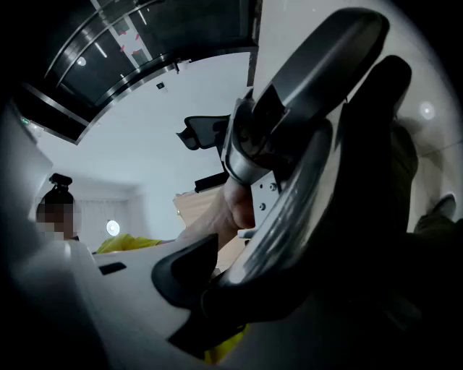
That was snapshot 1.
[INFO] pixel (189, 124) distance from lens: 0.89 m
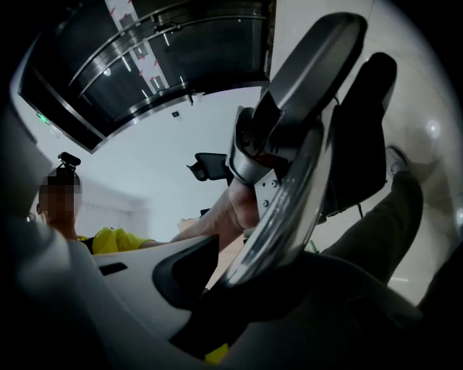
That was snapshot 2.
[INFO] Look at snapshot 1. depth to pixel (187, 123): 0.87 m
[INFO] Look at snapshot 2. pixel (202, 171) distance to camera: 1.19 m
